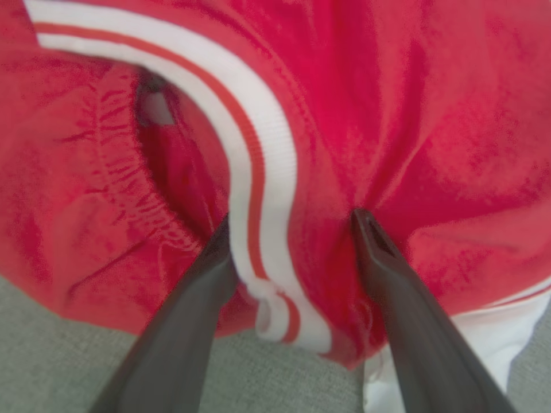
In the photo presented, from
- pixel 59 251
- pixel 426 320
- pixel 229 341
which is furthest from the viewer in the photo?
pixel 229 341

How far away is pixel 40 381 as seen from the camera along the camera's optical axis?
0.411 feet

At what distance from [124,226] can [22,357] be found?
8.2 cm

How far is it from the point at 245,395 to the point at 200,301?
7.9 centimetres

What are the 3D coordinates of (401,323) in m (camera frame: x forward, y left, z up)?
(0.064, -0.030, -0.028)

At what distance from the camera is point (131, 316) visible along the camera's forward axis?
10.6 cm

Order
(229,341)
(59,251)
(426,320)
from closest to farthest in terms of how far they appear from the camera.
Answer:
(426,320) → (59,251) → (229,341)

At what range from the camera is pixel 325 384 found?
123 mm

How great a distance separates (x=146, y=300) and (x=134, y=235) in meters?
0.024

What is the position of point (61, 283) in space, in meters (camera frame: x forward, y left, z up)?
(0.101, 0.071, -0.026)

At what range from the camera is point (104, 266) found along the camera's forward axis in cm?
10.3

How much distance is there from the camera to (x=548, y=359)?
123mm

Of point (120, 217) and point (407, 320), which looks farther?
point (120, 217)

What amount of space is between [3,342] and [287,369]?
0.121 meters

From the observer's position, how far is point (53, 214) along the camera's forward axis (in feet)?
0.334

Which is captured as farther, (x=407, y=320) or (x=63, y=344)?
(x=63, y=344)

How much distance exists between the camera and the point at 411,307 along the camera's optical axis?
0.209ft

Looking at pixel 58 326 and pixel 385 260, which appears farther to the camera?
pixel 58 326

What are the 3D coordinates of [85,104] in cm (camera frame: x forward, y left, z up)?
(9.8, 6.2, 3.4)

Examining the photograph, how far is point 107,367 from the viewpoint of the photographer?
12.4 centimetres

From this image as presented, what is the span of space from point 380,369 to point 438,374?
0.224 feet

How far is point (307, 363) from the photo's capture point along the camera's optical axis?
0.123 meters

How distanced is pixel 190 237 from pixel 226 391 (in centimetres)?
7.2
